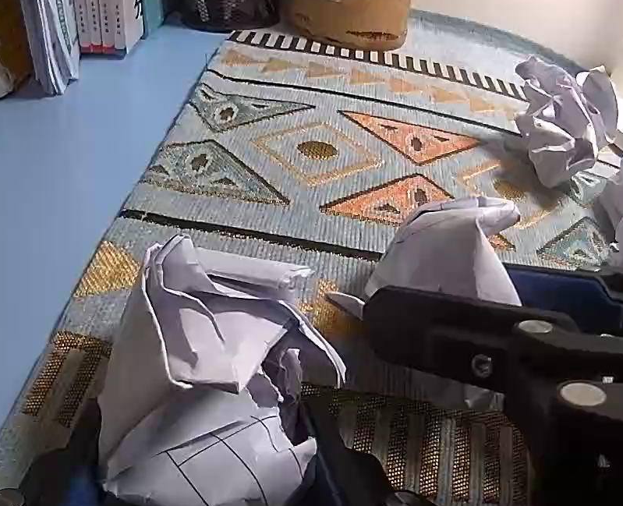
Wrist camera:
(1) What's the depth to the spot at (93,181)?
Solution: ~0.191 meters.
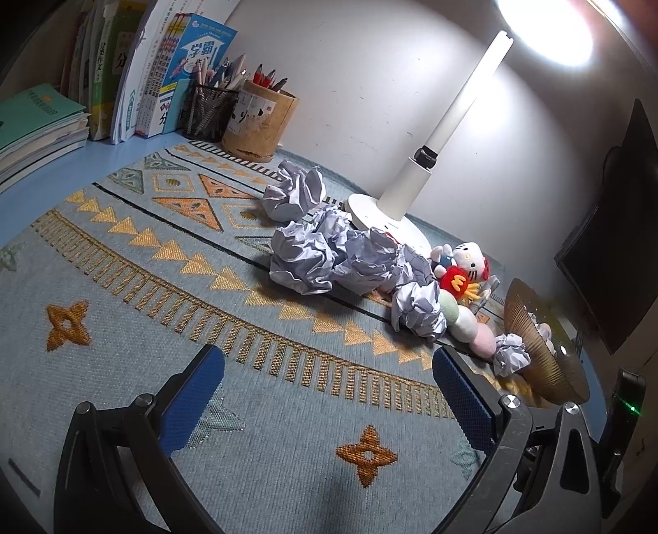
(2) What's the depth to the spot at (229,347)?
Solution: ~0.142 meters.
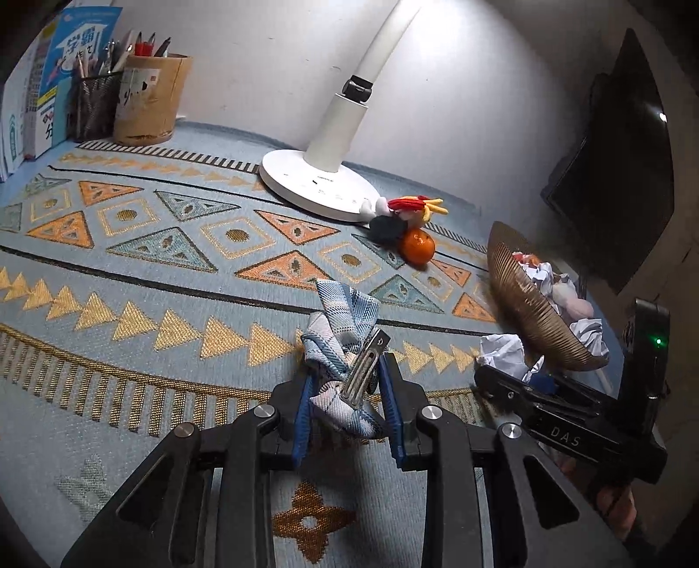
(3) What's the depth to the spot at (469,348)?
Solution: ~0.226 meters.
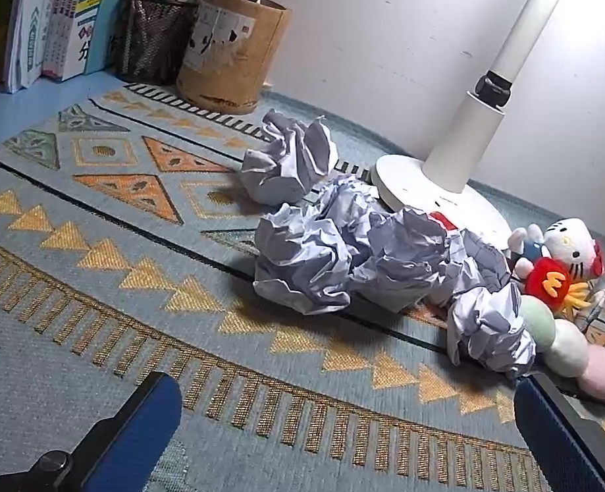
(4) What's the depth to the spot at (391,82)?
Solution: ~0.432 meters.
